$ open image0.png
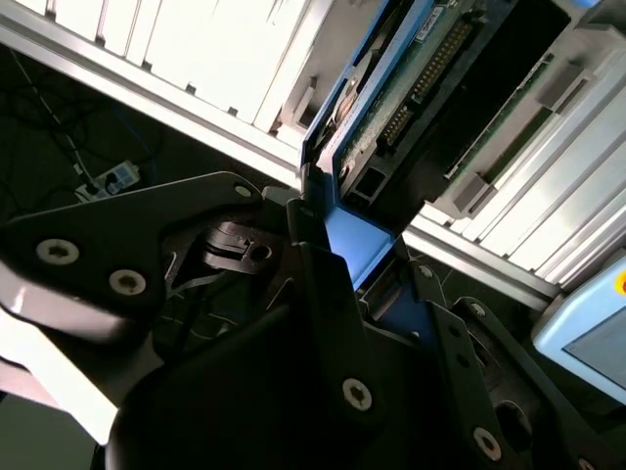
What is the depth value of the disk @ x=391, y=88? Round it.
approximately 0.13 metres
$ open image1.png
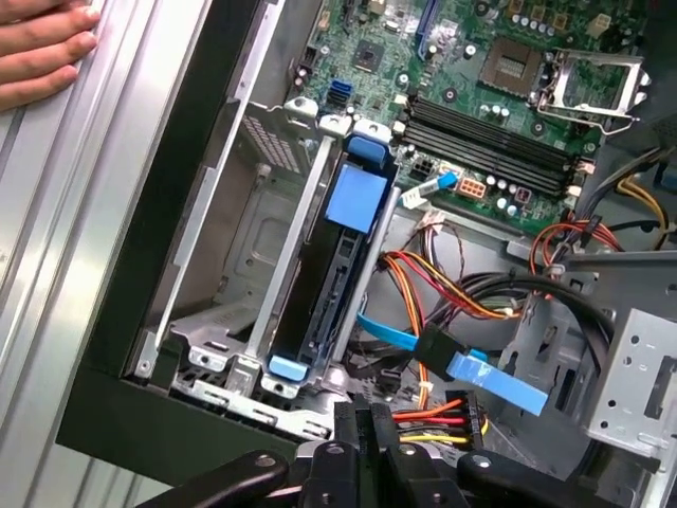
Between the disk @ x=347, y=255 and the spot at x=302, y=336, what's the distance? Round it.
approximately 0.04 metres
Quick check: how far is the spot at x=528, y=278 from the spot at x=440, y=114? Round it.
approximately 0.14 metres
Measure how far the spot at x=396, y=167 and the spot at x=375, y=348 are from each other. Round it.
approximately 0.13 metres
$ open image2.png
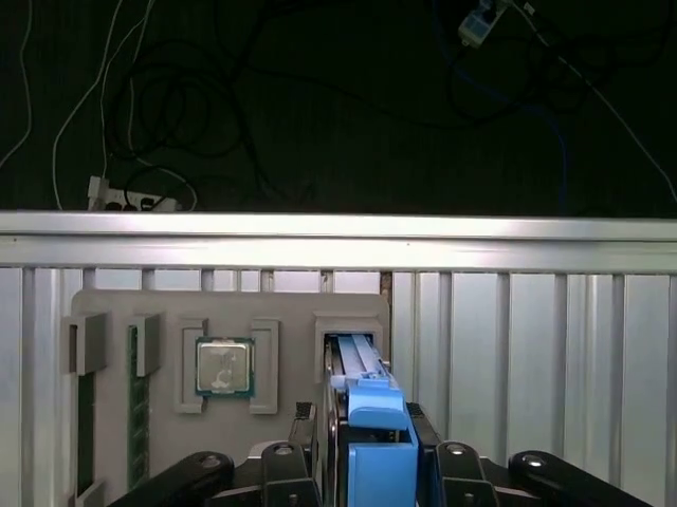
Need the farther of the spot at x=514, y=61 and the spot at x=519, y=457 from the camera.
the spot at x=514, y=61
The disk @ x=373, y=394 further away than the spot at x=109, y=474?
no
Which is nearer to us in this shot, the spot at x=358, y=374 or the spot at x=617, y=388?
the spot at x=358, y=374
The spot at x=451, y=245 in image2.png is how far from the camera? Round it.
approximately 0.28 metres
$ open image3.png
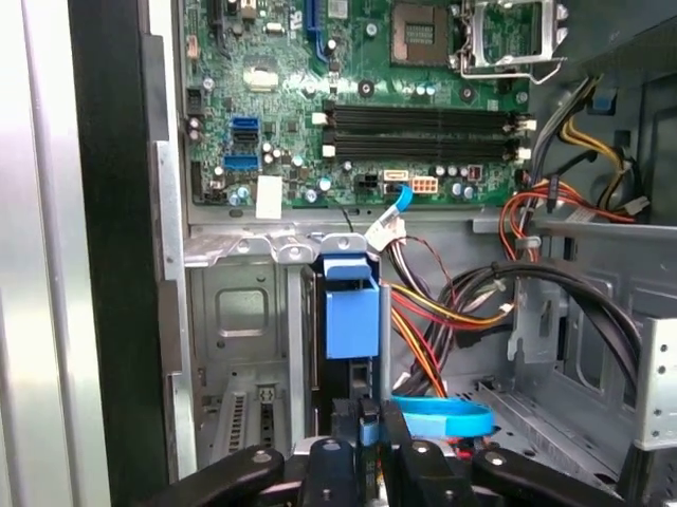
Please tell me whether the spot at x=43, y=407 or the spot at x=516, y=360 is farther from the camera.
the spot at x=516, y=360
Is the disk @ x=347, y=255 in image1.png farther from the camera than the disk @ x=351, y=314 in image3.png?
yes
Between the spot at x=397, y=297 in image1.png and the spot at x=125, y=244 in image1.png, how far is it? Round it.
approximately 0.22 metres
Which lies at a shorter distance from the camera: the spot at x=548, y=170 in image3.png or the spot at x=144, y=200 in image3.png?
the spot at x=144, y=200 in image3.png
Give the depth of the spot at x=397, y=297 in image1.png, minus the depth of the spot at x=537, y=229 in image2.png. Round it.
0.06 metres
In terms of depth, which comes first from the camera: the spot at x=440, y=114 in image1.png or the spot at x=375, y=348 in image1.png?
the spot at x=375, y=348 in image1.png
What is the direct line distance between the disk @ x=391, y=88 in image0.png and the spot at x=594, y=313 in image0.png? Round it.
approximately 0.41 metres
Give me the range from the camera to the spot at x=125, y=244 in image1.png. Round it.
approximately 0.17 metres
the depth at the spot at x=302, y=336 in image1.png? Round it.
approximately 0.19 metres
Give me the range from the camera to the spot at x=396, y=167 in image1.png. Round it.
approximately 0.20 metres
